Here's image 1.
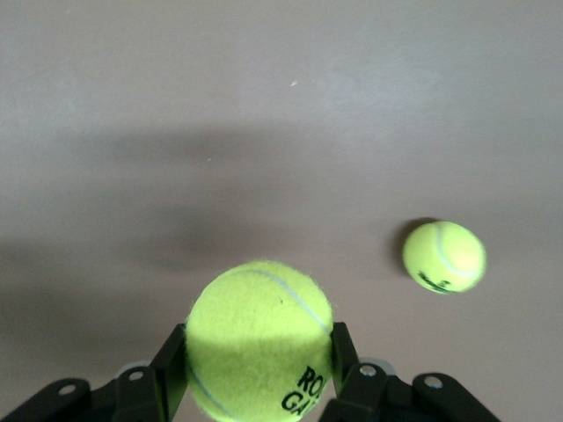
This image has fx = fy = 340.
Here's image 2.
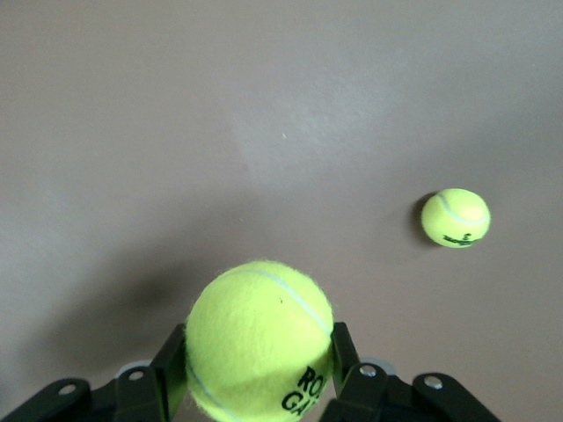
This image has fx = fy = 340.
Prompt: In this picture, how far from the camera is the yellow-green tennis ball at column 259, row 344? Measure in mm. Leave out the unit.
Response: 118

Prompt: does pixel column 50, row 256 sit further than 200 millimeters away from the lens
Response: yes

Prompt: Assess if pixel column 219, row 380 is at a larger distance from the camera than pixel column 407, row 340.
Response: no

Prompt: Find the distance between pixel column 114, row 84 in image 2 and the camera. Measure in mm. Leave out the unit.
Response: 363

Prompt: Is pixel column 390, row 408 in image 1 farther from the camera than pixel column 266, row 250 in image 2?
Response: no

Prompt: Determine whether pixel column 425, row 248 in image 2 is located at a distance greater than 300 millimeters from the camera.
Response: yes

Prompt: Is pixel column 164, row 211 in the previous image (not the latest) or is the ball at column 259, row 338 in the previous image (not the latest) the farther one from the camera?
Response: pixel column 164, row 211 in the previous image (not the latest)

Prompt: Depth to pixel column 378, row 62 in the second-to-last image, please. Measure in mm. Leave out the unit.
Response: 304

